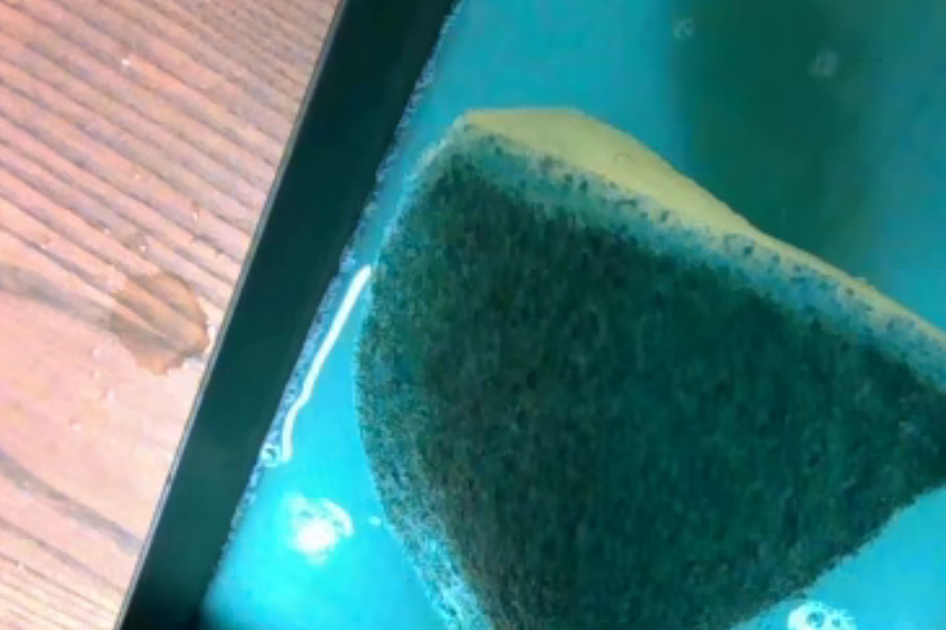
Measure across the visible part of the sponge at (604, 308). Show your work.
True span ≈ 5.4 cm
Endpoints: (484, 113), (781, 597)
Apparent span = √((781 − 484)² + (597 − 113)²) = 568 px
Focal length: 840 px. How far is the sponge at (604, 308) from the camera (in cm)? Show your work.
Depth = focal length × true span / apparent span = 840 × 5.4 / 568 = 8.0 cm
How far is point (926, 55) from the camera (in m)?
0.160
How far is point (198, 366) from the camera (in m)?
0.214
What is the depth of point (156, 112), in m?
0.188
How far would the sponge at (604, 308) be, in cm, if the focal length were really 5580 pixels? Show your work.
Depth = focal length × true span / apparent span = 5580 × 5.4 / 568 = 53.0 cm
